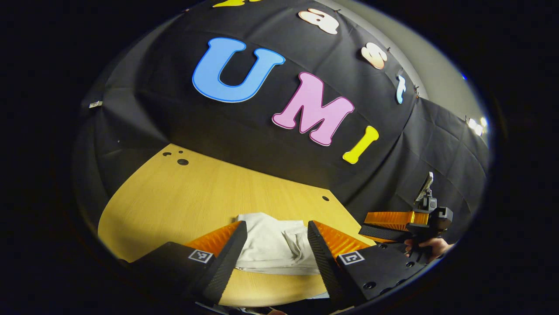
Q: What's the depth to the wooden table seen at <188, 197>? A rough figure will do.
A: Its depth is about 15 in.
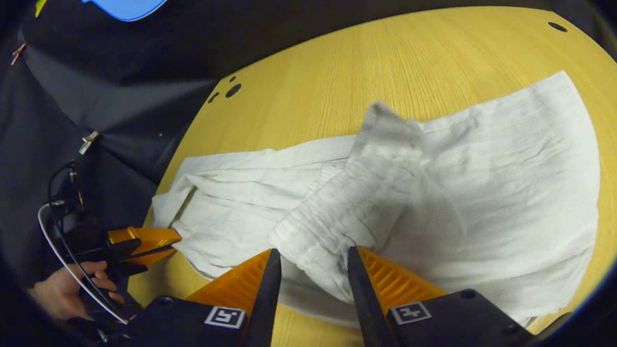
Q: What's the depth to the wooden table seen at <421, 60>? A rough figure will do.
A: Its depth is about 10 in.
